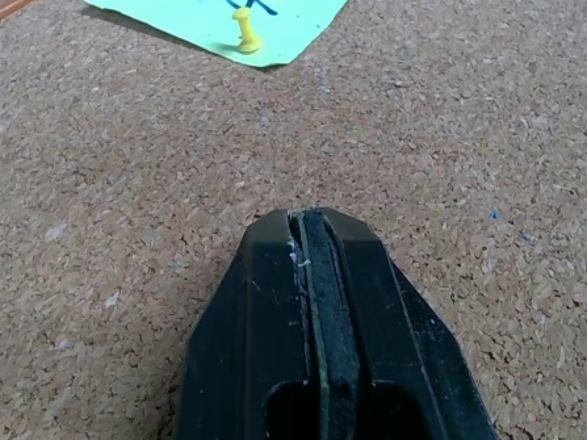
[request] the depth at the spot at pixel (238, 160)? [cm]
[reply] Around 12.8 cm.
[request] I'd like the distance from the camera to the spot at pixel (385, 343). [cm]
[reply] Around 6.6 cm.
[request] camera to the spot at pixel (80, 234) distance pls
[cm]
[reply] Around 11.3 cm.
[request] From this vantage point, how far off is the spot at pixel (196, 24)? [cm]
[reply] Around 16.7 cm.
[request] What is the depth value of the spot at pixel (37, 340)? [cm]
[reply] Around 9.7 cm.
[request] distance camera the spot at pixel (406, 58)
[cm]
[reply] Around 15.4 cm.
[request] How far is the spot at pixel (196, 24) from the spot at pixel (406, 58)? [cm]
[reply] Around 7.0 cm.
